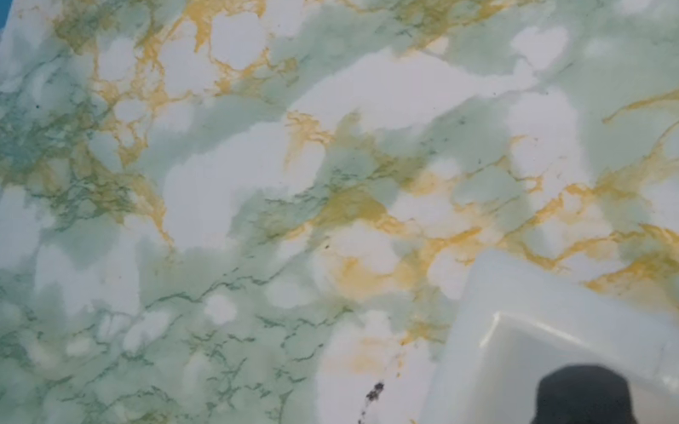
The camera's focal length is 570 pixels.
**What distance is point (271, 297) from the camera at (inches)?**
10 inches

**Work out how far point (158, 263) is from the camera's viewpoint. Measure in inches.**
12 inches

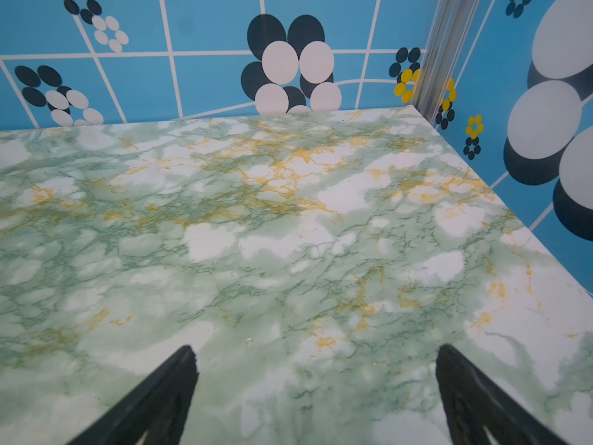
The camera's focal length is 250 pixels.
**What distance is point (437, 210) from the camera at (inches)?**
10 inches

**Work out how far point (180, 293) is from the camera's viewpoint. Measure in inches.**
8 inches

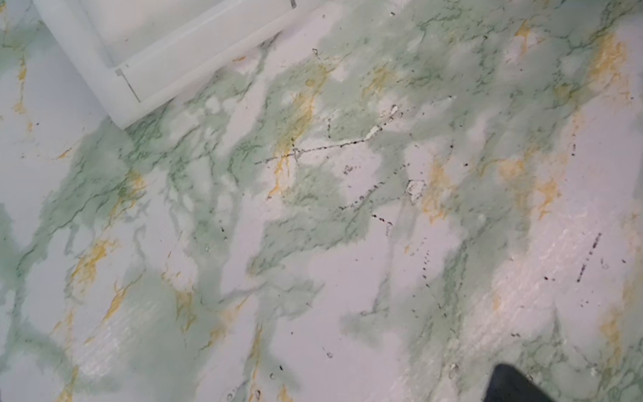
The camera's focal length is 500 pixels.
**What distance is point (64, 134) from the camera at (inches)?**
10 inches

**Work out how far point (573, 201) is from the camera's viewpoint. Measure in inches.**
12 inches

